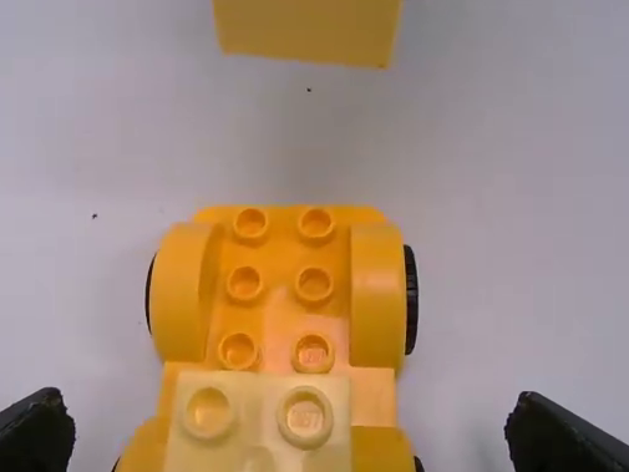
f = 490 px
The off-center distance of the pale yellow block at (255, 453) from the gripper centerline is 0.005 metres left.
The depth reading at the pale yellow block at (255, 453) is 0.080 metres.
